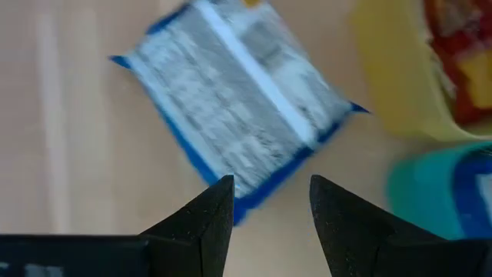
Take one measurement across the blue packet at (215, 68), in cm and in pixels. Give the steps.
Physical size ≈ 12.5 cm
Edge pixels: (170, 15), (299, 166)
Size in the image = √((299 - 170)² + (166 - 15)²) = 199 px
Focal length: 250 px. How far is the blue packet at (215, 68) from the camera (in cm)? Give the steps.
Distance = focal length · physical size / size in the image = 250 · 12.5 / 199 = 15.7 cm
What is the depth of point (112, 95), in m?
0.19
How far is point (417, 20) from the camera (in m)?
0.17
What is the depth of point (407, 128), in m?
0.17
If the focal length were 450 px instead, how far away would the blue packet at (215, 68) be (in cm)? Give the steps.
Distance = focal length · physical size / size in the image = 450 · 12.5 / 199 = 28.3 cm
